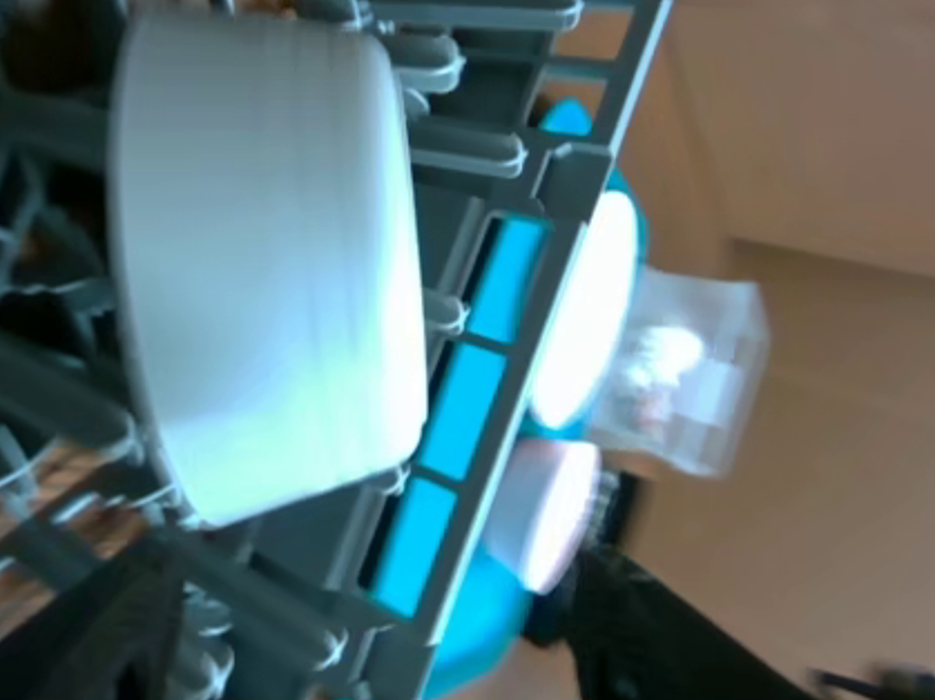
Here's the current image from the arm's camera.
the white bowl seen at (259, 170) lateral position vs fingertips	2 cm left
forward reach from the jaw tips to the white bowl seen at (259, 170)	5 cm
gripper line to the white bowl seen at (259, 170), vertical (wrist cam)	4 cm up
